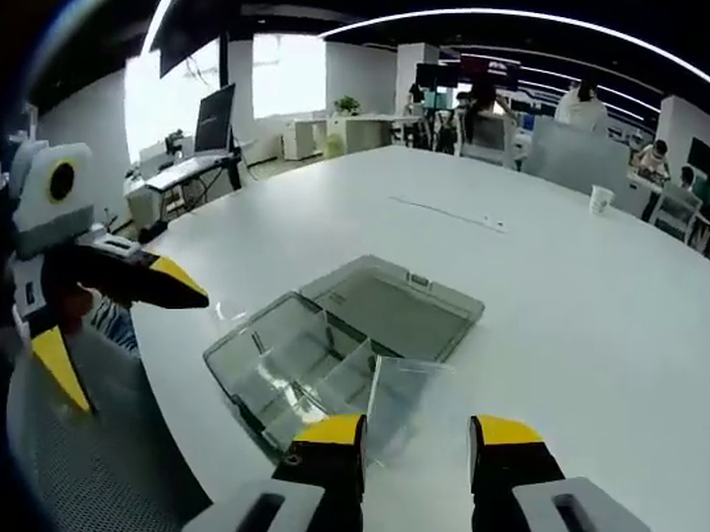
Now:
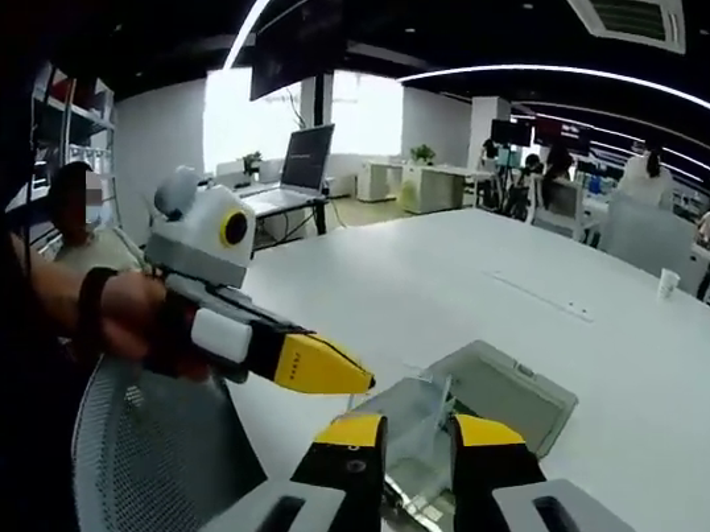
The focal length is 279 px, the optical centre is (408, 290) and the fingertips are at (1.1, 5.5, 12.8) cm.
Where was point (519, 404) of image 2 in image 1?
[417, 318]
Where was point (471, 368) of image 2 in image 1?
[360, 285]
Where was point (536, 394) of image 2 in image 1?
[434, 304]
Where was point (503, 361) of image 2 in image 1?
[394, 273]
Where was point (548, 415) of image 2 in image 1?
[449, 325]
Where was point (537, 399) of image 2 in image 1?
[437, 310]
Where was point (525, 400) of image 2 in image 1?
[424, 313]
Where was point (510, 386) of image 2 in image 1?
[406, 300]
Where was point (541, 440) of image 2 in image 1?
[440, 350]
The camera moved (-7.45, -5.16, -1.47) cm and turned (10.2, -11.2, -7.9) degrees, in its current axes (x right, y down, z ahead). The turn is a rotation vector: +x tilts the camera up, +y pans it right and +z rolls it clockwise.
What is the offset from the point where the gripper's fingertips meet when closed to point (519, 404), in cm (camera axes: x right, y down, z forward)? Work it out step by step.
In image 1: (417, 318)
Lens distortion: too large to triangulate
Depth by eye: about 28.4 cm
Right of the camera: about 12.7 cm
Down from the camera: about 13.1 cm
From the fingertips = (right, down, depth) - fingertips = (12.7, 13.1, 28.4) - (1.1, 5.5, 12.8) = (11.6, 7.6, 15.6) cm
If I closed now, would that point be between the fingertips? no
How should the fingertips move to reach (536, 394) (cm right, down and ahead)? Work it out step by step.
In image 1: (434, 304)
Lens distortion: too large to triangulate
Depth by eye: about 29.7 cm
Right of the camera: about 15.5 cm
Down from the camera: about 12.6 cm
From the fingertips = (right, down, depth) - fingertips = (15.5, 12.6, 29.7) - (1.1, 5.5, 12.8) = (14.4, 7.1, 16.9) cm
If I closed now, would that point be between the fingertips? no
